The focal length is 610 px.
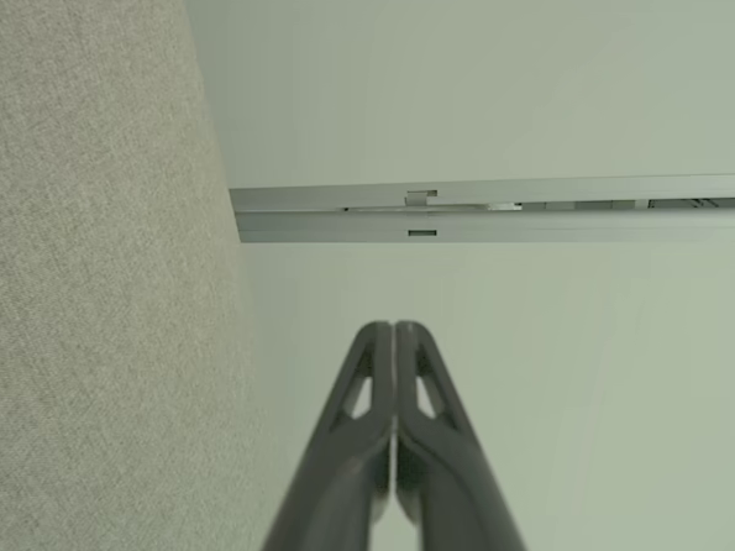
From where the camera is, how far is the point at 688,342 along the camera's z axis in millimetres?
796

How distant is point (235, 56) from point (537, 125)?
338 millimetres

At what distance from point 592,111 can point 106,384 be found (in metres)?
0.584

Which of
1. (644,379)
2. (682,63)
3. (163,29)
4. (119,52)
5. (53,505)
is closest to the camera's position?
(53,505)

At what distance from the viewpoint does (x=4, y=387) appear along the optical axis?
19.4 cm

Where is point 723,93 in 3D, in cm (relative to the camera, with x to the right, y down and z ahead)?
(38.2, -19.6, 63.4)

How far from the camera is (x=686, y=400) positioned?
84.5cm

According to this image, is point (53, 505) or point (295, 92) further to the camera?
point (295, 92)

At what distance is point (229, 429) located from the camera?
37.8 cm

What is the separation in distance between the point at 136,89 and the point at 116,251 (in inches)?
3.19

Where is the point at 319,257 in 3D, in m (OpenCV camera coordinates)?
(-0.059, -0.025, 0.778)

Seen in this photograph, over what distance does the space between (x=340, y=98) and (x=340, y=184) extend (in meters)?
0.101

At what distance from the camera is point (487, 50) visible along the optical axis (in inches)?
24.87

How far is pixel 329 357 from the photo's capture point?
0.853 metres

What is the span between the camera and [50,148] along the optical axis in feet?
0.730

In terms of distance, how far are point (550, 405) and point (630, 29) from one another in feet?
1.692

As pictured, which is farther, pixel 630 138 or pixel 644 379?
pixel 644 379

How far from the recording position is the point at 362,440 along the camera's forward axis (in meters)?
0.077

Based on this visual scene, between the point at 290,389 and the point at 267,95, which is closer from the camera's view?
the point at 267,95

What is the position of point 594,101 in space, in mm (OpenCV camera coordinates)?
(248, -189, 650)

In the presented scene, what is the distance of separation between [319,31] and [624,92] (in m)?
0.331

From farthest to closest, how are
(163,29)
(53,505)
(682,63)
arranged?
(682,63) → (163,29) → (53,505)

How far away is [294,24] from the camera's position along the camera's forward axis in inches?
24.94
